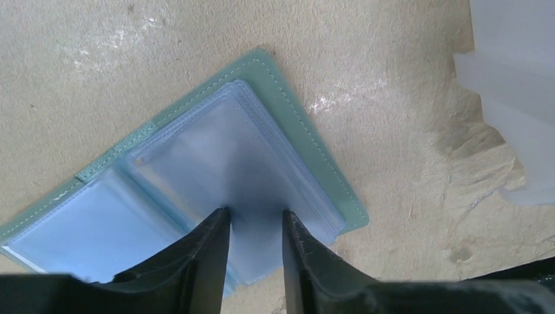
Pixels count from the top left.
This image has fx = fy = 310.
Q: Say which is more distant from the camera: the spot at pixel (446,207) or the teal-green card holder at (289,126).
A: The spot at pixel (446,207).
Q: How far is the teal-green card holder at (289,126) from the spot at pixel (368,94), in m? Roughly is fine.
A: Around 0.04 m.
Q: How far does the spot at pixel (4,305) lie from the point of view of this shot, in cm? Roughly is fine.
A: Around 3 cm.
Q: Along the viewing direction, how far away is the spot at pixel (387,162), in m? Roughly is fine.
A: Around 0.15 m.
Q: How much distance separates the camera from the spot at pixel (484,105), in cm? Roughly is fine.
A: Around 14 cm.
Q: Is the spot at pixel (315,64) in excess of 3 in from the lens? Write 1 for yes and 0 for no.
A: 1
